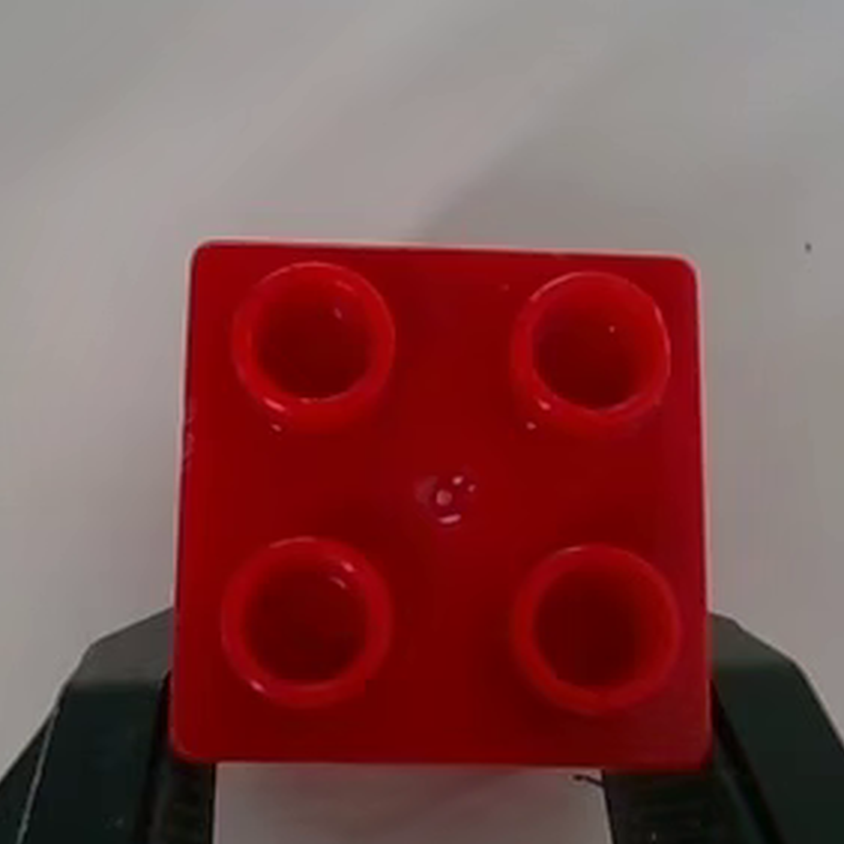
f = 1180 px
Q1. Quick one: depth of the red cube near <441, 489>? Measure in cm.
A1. It's 7.3 cm away.

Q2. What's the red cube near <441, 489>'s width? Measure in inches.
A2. I'd say 1.3 in.

